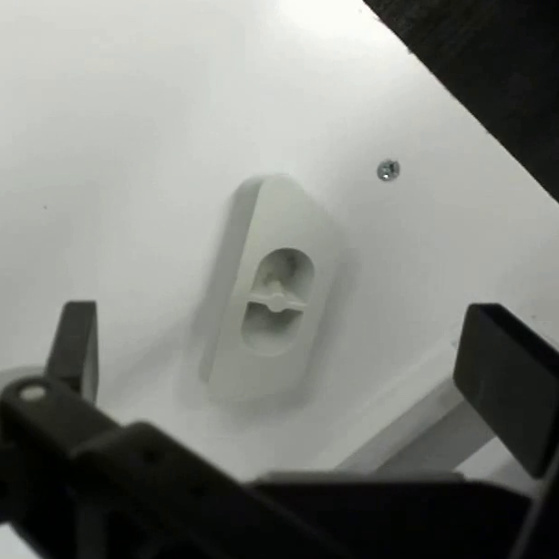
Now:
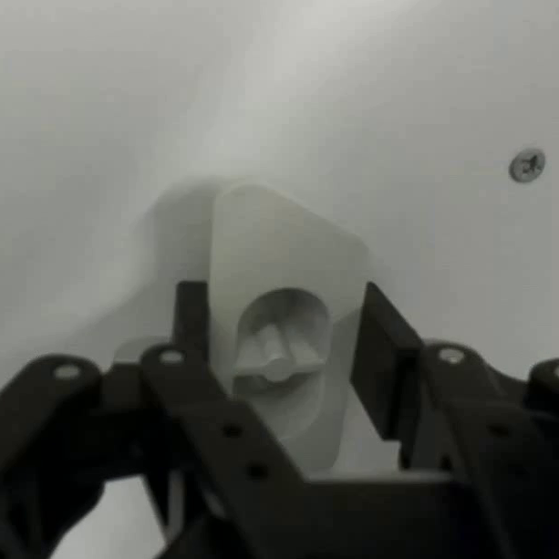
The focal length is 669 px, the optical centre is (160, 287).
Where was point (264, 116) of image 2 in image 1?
[218, 135]
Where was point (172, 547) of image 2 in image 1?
on the gripper
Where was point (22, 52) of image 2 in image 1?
[76, 96]
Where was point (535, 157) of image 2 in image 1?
[392, 165]
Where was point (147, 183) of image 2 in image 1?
[148, 176]
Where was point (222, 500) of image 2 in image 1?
on the gripper
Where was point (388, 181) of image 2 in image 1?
[298, 177]
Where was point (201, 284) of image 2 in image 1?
moved
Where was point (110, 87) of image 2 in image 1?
[126, 117]
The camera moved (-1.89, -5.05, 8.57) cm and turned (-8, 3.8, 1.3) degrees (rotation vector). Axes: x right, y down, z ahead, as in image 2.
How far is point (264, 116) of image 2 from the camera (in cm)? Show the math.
Same point in image 1: (218, 135)
Lens distortion: small
With the camera's turn undone = (218, 135) rotated by (8, -3.8, -1.3) degrees = (170, 33)
Shift in x = 170 − 264 = -94 px
Pixels from centre = 170 − 160 = 10 px
Depth = (focal length × move right − pixels from centre × move ahead) / shift = (669 × (-1.89) − 10 × 8.57) / (-94) = (-1264.41 − 85.7) / (-94) = -1350.11 / (-94) = 14.4 cm
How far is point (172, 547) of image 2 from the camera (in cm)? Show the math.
Same point in image 1: it moves with the camera, so can't triangulate
Estimated depth ≈ 8.4 cm
